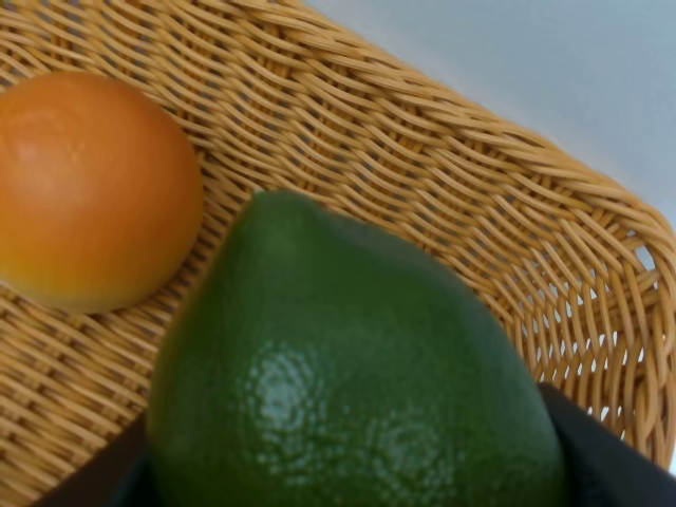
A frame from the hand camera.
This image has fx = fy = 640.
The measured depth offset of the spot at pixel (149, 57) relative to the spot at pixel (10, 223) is 52 mm.
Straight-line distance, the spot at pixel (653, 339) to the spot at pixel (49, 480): 184 mm.
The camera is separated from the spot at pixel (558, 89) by 215 mm.
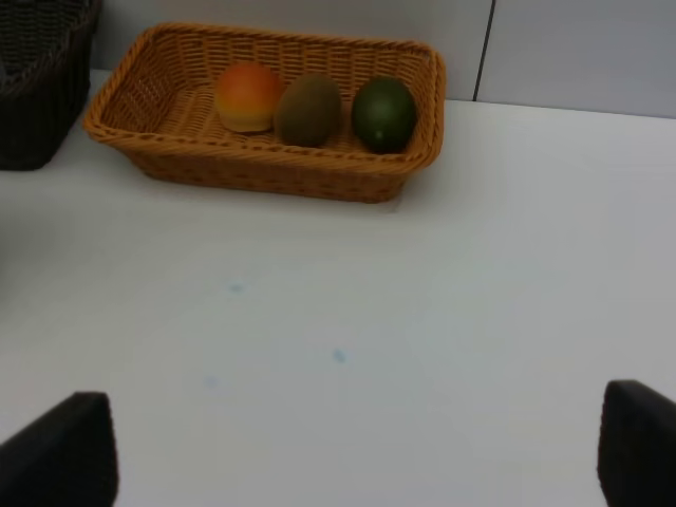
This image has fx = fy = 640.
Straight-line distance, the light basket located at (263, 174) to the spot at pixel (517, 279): 228 mm.
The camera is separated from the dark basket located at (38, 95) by 546 mm.
